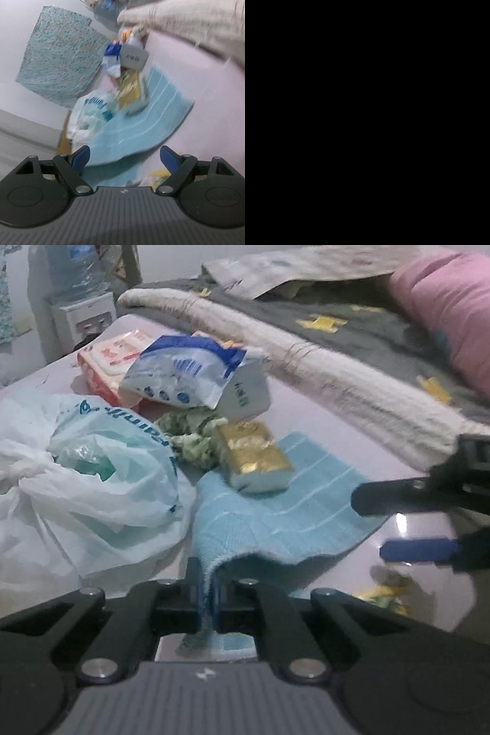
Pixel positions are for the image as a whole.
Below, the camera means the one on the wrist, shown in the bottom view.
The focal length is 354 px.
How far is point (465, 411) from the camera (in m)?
0.339
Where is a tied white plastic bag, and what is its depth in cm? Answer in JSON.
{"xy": [69, 492], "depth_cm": 22.6}
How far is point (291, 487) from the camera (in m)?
0.295
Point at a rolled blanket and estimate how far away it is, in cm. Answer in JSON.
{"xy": [296, 359], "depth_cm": 42.7}
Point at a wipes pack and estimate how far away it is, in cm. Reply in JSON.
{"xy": [111, 359], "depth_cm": 45.4}
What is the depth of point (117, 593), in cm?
25.3
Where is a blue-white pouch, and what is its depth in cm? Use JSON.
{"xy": [187, 373], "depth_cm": 34.2}
